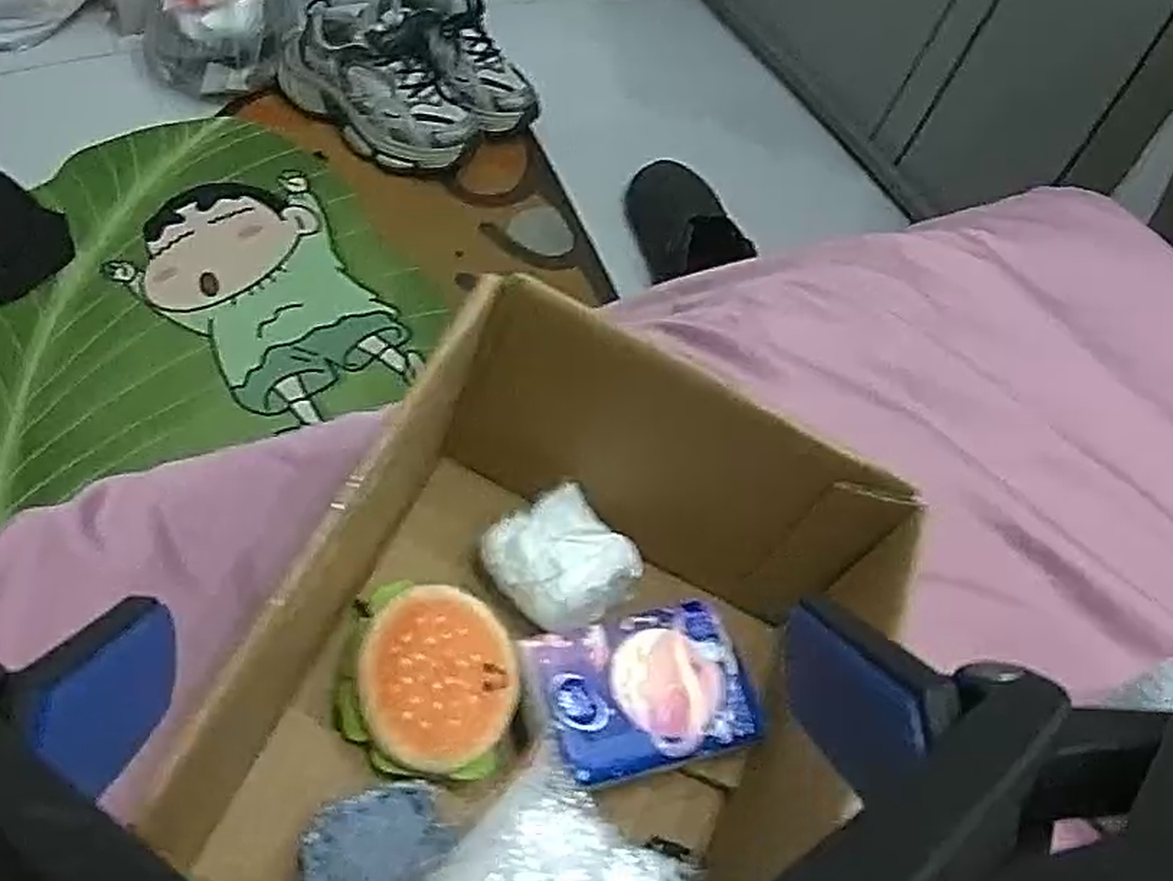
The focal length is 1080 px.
<question>The open cardboard box @ [685, 441] stays where it is. Does the plush hamburger need to move up or down in the image to get there?</question>
<answer>up</answer>
<question>The plush hamburger is the destination. Which way should the blue tissue pack be pushed: left or right?</question>
<answer>left</answer>
<question>Which horizontal direction in the frame leads the plush hamburger to the open cardboard box @ [685, 441]?</question>
<answer>right</answer>
<question>Is a gripper opening of 3 centimetres wide enough to fit around the white wad? Yes or no?</question>
<answer>no</answer>
<question>If the gripper fingers can only open to 2.5 centimetres, is the plush hamburger too wide to fit between them? Yes or no?</question>
<answer>yes</answer>
